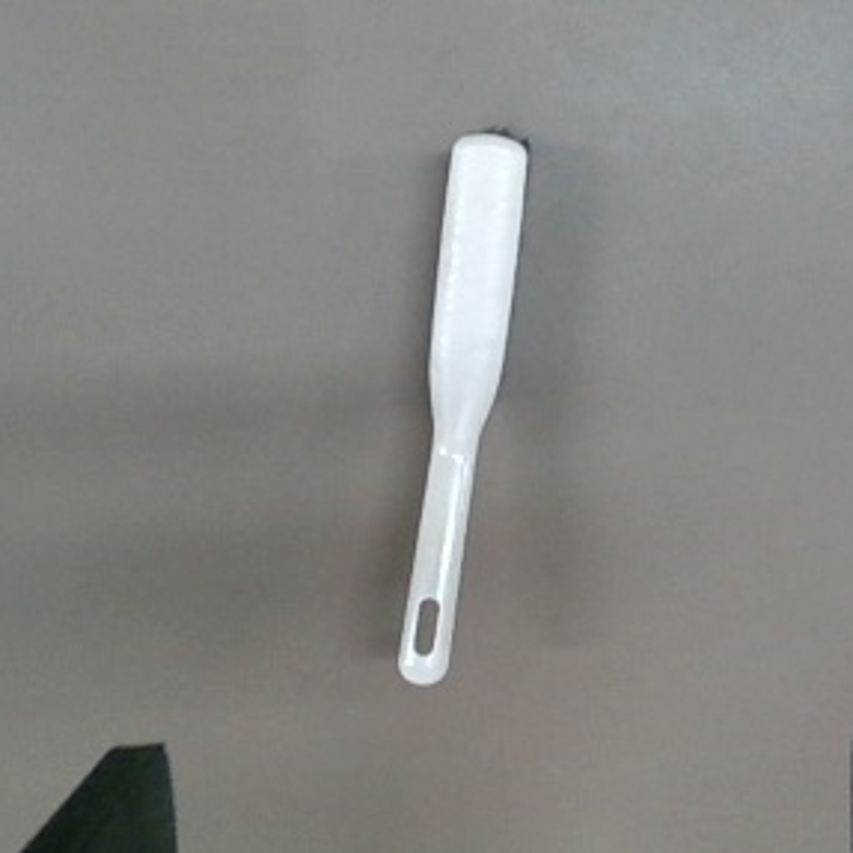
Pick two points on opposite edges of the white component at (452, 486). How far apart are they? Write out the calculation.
Physical span ≈ 27.7 cm
Opposite edges: (430, 683), (492, 133)
Apparent span = sqrt((492 - 430)^2 + (683 - 133)^2) = 553 px
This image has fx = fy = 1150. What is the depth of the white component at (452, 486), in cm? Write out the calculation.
Depth = focal length * physical span / apparent span = 1150 * 27.7 / 553 = 57.6 cm
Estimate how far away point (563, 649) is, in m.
0.66
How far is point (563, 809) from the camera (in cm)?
67.1
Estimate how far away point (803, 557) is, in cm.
65.4
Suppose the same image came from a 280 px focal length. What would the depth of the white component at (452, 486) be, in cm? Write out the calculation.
Depth = focal length * physical span / apparent span = 280 * 27.7 / 553 = 14.0 cm
